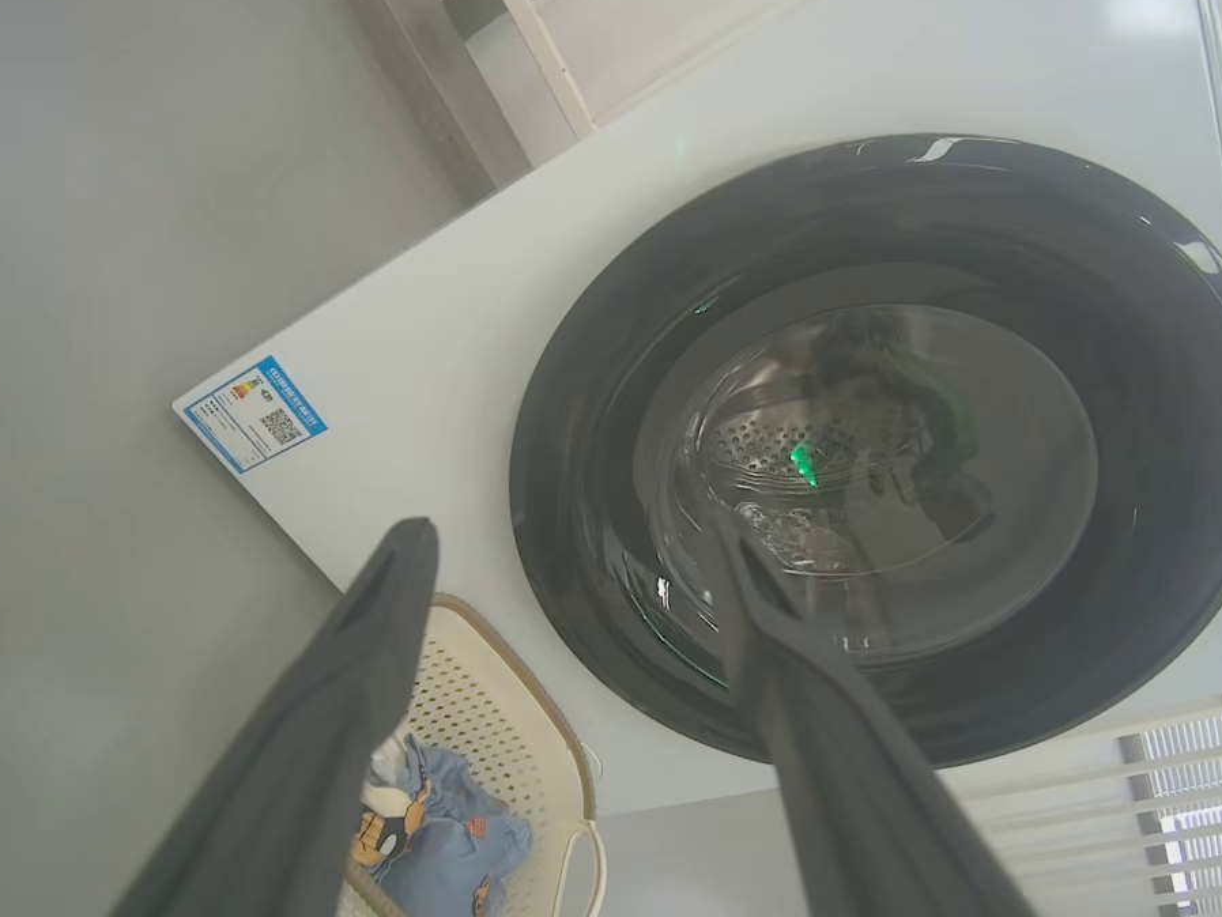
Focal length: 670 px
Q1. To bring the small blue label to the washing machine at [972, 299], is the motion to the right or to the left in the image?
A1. Right.

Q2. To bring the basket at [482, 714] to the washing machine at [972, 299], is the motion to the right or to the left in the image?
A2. Right.

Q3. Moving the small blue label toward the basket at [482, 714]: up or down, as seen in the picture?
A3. Down.

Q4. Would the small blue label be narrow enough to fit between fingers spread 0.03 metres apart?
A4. No.

